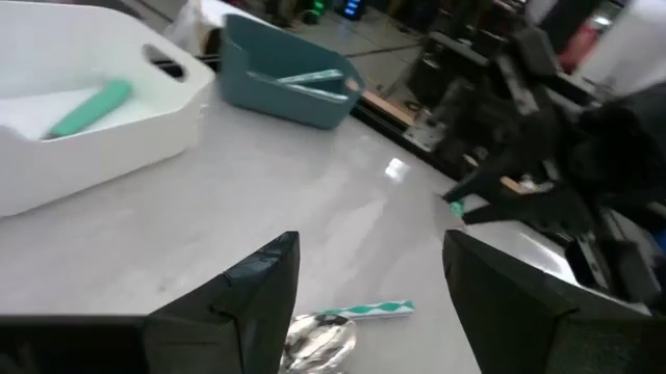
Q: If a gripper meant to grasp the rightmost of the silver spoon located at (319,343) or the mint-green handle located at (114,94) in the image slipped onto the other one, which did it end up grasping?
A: the mint-green handle
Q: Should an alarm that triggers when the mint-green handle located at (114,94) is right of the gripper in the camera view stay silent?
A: yes
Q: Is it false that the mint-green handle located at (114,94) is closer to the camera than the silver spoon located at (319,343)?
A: yes
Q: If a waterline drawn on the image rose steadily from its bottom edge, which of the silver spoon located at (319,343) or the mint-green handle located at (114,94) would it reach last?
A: the mint-green handle
